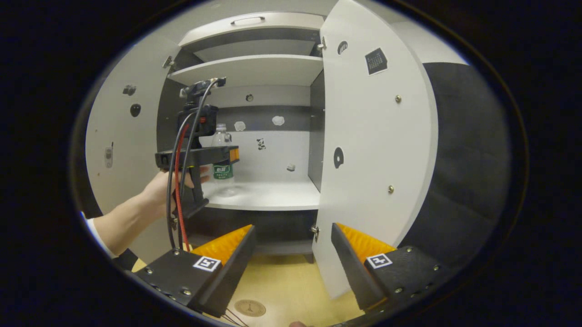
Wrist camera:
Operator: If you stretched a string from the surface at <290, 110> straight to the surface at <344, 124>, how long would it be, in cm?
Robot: approx 40.0 cm
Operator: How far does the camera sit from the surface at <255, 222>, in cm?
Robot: Approximately 56.6 cm.
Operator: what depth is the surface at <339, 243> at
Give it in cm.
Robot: I'd estimate 11.2 cm.
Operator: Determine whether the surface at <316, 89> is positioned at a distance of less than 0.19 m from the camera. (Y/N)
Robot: N.
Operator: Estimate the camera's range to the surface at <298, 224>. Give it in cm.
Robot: About 56.8 cm.
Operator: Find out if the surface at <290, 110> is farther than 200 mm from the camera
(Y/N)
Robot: Y.
